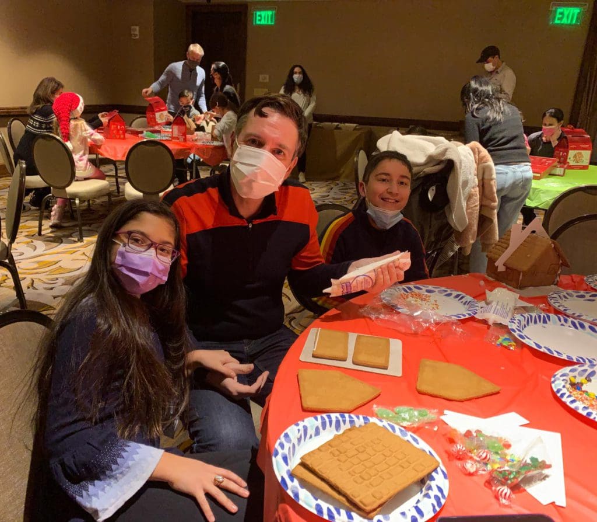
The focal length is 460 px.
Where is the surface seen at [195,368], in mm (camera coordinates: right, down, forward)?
(-320, 334, 1435)

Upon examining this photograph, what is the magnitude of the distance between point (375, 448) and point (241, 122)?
1.12 meters

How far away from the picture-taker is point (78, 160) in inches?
173

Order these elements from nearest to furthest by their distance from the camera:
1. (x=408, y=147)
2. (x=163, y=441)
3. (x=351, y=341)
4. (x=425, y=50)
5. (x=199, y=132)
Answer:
(x=351, y=341) → (x=163, y=441) → (x=408, y=147) → (x=199, y=132) → (x=425, y=50)

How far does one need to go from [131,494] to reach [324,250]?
1.24 metres

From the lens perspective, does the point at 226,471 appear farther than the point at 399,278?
No

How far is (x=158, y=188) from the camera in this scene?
409 centimetres

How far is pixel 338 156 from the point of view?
25.2 ft

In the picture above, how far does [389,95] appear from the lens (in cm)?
800

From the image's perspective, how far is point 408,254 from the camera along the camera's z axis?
142 centimetres

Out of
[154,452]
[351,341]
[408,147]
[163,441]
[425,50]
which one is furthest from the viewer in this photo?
[425,50]

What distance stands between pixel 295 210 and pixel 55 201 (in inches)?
186

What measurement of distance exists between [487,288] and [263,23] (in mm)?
8019

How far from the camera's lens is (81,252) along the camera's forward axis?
4.06 m

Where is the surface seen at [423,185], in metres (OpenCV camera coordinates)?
(0.73, -0.44, 2.70)

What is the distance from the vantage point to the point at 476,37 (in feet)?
24.0

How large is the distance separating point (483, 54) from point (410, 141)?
2.53m

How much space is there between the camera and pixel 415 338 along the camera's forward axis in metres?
1.33

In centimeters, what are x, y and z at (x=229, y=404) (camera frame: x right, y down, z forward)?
(-21, 44, 142)

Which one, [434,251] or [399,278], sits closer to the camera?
[399,278]

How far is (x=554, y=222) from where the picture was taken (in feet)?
8.54

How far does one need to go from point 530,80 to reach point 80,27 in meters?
7.35
